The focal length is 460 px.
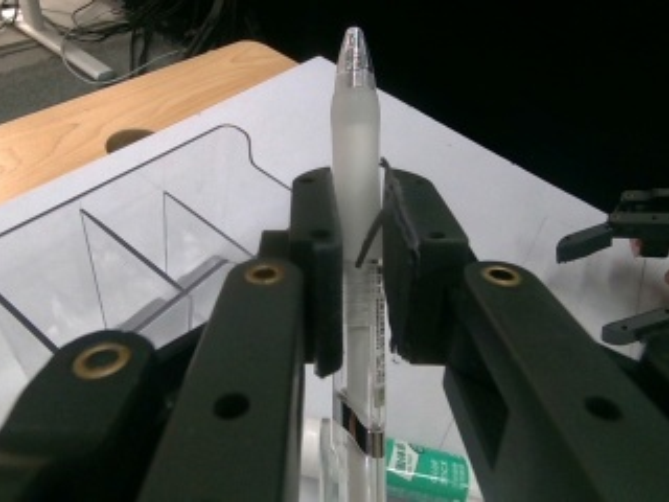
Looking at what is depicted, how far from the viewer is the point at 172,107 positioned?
427 mm

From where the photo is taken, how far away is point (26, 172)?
1.077 feet

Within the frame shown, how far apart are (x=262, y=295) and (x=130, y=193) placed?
0.467 ft

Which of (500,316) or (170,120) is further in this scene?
(170,120)

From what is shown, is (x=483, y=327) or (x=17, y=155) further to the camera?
(x=17, y=155)

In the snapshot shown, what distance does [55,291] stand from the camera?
0.179m

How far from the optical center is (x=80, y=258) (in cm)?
18.1

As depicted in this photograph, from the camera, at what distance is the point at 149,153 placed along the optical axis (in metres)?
0.346

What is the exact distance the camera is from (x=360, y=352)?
9.8 cm

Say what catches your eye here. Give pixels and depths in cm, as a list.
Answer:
- organizer [90,260]: 18.4 cm
- pen [358,210]: 10.3 cm

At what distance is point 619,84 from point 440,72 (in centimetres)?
35.2

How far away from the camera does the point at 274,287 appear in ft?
0.248

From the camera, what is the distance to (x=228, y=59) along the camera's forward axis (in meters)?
0.516

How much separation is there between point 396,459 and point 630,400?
176 mm

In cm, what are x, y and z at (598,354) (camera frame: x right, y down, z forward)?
(3.6, 1.4, 6.2)

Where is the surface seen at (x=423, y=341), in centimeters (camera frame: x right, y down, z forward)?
(1.7, 1.8, 8.8)

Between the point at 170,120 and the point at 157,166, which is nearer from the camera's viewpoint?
the point at 157,166
